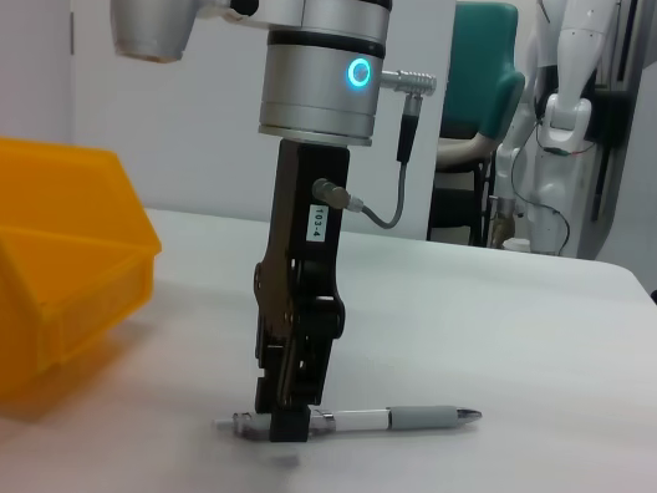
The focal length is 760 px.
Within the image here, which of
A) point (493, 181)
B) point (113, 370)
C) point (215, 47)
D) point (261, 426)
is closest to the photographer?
point (261, 426)

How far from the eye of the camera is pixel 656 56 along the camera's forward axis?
1873 millimetres

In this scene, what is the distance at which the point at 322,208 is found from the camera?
0.33 meters

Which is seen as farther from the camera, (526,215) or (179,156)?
(526,215)

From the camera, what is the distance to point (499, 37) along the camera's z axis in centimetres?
173.5

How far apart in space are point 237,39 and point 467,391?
471 mm

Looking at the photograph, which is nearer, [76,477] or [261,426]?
[76,477]

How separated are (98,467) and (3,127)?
44.8cm

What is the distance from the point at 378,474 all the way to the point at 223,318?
0.693ft

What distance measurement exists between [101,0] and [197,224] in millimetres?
255

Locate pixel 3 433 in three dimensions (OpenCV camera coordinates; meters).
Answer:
(-0.165, 0.095, 0.385)

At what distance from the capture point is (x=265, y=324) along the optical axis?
14.16 inches

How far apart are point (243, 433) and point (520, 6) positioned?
227.8 cm

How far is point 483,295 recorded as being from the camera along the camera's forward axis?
2.125ft

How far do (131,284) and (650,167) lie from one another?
69.46 inches

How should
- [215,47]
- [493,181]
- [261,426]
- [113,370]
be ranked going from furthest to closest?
[493,181]
[215,47]
[113,370]
[261,426]

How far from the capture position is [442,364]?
50.8 centimetres

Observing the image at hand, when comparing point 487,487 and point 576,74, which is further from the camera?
point 576,74

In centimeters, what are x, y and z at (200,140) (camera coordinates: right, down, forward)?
(-13.9, -11.6, 81.9)

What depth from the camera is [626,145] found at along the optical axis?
194.7 centimetres

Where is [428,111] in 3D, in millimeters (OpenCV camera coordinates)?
(102, -139, 778)

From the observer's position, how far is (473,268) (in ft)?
2.36

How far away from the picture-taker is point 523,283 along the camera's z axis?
27.16 inches
